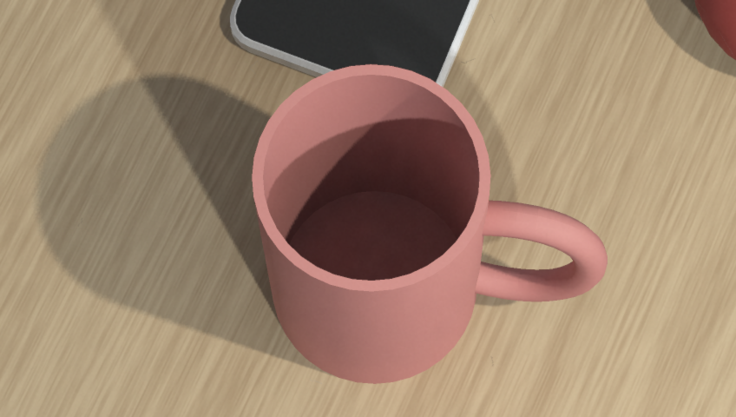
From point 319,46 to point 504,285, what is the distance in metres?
0.11

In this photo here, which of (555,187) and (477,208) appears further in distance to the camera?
(555,187)

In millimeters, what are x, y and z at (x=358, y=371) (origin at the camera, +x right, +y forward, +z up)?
(-3, 713, -50)

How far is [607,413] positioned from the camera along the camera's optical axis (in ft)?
2.38

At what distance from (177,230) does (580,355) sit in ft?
0.44

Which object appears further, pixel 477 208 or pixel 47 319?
pixel 47 319

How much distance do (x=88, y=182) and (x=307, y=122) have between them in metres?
0.12

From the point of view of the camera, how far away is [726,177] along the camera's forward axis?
747mm

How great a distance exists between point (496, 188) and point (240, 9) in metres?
0.10

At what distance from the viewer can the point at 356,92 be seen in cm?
65.5

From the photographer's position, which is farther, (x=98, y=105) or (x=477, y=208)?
(x=98, y=105)

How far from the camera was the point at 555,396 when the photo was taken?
0.73 m

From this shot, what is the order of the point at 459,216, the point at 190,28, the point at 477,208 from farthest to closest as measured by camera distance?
the point at 190,28, the point at 459,216, the point at 477,208

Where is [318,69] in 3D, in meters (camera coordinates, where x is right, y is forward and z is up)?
(-0.016, 0.752, 0.045)

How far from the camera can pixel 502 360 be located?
2.393 ft

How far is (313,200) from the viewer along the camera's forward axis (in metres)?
0.73

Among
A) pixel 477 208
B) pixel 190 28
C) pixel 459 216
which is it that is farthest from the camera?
pixel 190 28

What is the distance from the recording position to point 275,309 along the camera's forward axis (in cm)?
73.5

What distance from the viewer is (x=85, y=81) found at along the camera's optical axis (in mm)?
759

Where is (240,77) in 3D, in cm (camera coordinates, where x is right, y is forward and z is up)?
(-4.2, 75.9, 4.3)

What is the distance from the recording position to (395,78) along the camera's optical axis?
2.109ft

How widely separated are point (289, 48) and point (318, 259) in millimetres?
71

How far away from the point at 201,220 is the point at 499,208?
134 mm
